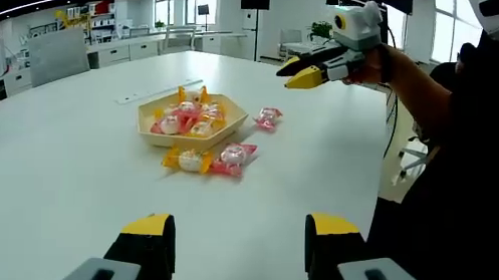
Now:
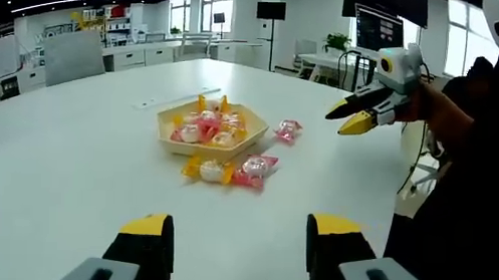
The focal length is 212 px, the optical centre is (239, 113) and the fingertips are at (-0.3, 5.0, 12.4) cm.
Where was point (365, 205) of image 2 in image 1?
[348, 191]
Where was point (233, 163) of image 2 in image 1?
[211, 152]
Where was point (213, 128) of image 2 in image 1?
[192, 119]
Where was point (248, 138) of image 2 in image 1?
[226, 127]
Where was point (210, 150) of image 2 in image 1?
[188, 140]
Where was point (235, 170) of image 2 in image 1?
[213, 159]
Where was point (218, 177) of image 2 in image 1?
[196, 166]
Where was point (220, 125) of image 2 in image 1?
[199, 116]
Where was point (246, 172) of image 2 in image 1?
[224, 160]
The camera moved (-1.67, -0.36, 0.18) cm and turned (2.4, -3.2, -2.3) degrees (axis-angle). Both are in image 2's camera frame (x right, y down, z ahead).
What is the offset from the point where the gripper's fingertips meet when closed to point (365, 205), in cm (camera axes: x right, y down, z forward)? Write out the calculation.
Same point in image 1: (348, 191)
Lens distortion: too large to triangulate
Depth by eye ≈ 23.3 cm
Right of the camera ≈ 17.4 cm
Down from the camera ≈ 12.6 cm
Offset = (right, down, depth) - fingertips = (17.4, 12.6, 23.3) - (-0.3, 5.0, 12.4) = (17.7, 7.6, 10.9) cm
Between the fingers? no
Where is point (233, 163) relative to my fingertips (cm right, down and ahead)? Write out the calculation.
Same point in image 1: (211, 152)
Lens distortion: small
Corrected for the turn = (211, 152) rotated by (-2.4, 3.2, 2.3) degrees = (221, 160)
Parallax in x = 221 - 233 = -12 px
Pixels from centre = 221 - 239 = -18 px
Depth = (focal length × move right - pixels from centre × move ahead) / parallax = (212 × (-1.67) - (-18) × 0.18) / (-12) = (-354.04 - (-3.24)) / (-12) = -350.8 / (-12) = 29.2 cm
Right of the camera = (x - centre x) × depth / focal length = (233 - 239) × 29.2 / 212 = -0.8 cm
Down from the camera = (y - centre y) × depth / focal length = (163 - 113) × 29.2 / 212 = 6.9 cm
Offset = (right, down, depth) - fingertips = (-0.8, 6.9, 29.2) - (-0.3, 5.0, 12.4) = (-0.5, 1.9, 16.8) cm
Between the fingers? no
